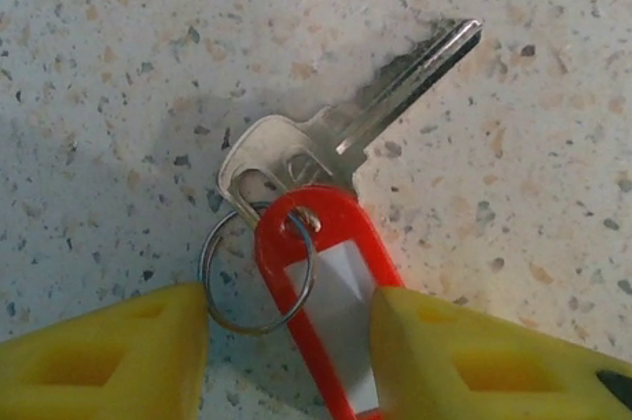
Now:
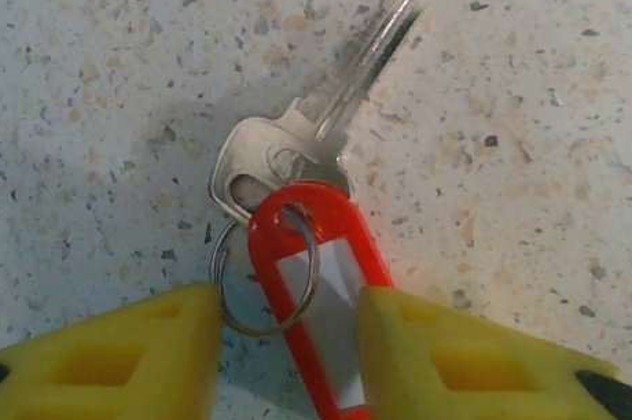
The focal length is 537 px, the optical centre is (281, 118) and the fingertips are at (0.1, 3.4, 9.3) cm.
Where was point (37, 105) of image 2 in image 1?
[40, 83]
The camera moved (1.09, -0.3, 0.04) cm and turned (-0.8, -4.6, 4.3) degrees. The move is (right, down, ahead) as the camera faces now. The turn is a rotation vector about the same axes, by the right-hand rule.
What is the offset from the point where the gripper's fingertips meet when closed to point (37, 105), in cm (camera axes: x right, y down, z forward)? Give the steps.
Match in image 1: (40, 83)
Lens distortion: small
Corrected for the turn = (40, 83) rotated by (0.8, 4.6, -4.3) degrees = (88, 93)
Disparity in x = 88 - 37 = 51 px
Pixels from centre = 88 - 281 = -193 px
Depth = (focal length * move right - pixels from centre * move ahead) / disparity = (537 * 1.09 - (-193) * 0.04) / 51 = (585.33 - (-7.72)) / 51 = 593.05 / 51 = 11.6 cm
Right of the camera = (x - centre x) * depth / focal length = (37 - 281) * 11.6 / 537 = -5.3 cm
Down from the camera = (y - centre y) * depth / focal length = (105 - 118) * 11.6 / 537 = -0.3 cm
Offset = (right, down, depth) - fingertips = (-5.3, -0.3, 11.6) - (0.1, 3.4, 9.3) = (-5.4, -3.7, 2.3) cm
Between the fingers? no
